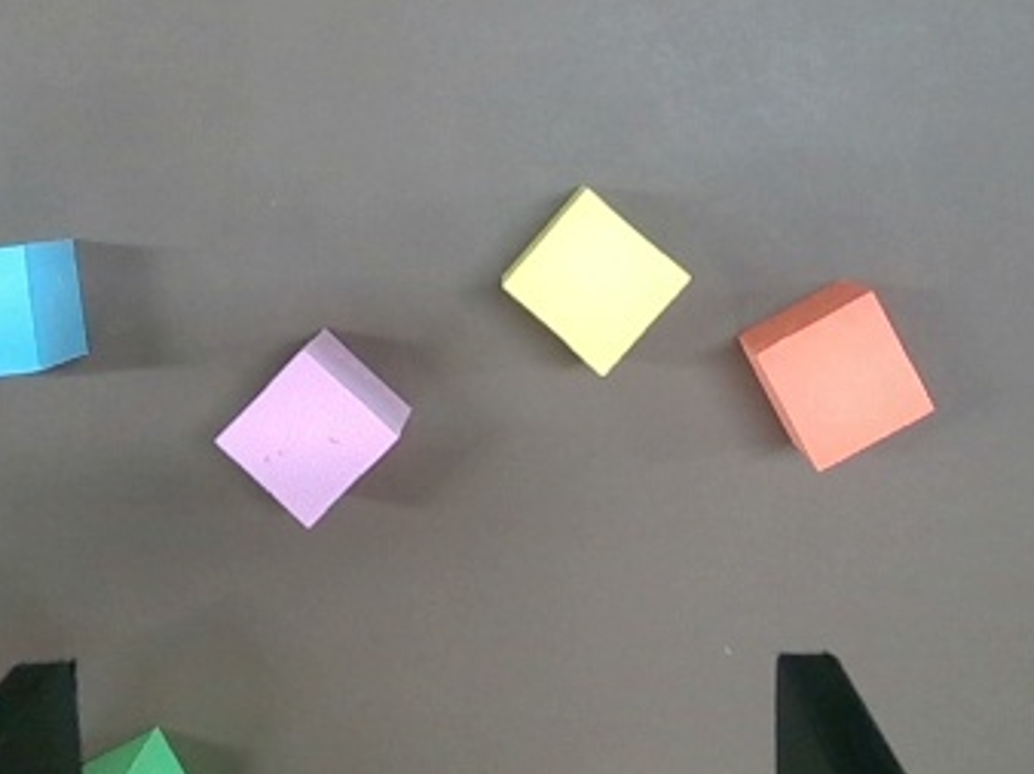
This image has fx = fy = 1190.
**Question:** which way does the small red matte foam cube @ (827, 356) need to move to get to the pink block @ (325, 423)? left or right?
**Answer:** Left

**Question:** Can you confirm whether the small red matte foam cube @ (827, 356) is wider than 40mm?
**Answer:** Yep

